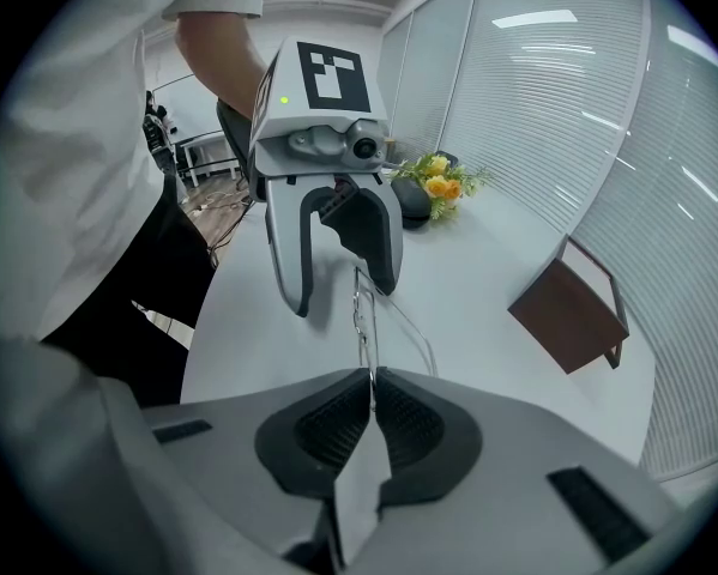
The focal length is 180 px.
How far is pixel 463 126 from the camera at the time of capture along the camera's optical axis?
2.588 feet

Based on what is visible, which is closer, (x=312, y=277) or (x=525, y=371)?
(x=312, y=277)

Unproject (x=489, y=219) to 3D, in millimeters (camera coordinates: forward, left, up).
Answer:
(395, -345, 180)

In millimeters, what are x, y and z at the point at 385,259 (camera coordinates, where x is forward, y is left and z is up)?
(151, -22, 24)

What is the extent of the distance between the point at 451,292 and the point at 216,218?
234.9cm

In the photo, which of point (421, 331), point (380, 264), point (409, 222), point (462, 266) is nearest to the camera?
point (380, 264)

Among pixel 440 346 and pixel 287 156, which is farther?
pixel 440 346

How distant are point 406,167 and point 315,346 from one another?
0.451 m

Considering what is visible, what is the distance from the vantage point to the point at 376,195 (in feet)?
0.469

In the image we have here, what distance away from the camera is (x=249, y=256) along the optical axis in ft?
0.757

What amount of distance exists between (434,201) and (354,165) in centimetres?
24.3

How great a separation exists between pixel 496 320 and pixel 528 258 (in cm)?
24.2

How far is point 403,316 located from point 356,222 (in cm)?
10.9

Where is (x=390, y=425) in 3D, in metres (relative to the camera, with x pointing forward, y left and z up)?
(0.088, -0.016, -0.079)

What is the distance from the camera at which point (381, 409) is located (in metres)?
0.101

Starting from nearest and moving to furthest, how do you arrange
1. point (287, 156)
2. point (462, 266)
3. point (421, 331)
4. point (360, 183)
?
1. point (287, 156)
2. point (360, 183)
3. point (421, 331)
4. point (462, 266)

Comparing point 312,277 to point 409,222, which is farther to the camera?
point 409,222

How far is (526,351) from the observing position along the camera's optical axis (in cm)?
16.2

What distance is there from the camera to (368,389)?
10.4 cm

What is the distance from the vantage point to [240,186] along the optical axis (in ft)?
7.408

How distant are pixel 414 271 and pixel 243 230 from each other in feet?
0.911

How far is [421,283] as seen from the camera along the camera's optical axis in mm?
225

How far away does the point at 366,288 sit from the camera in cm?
21.3
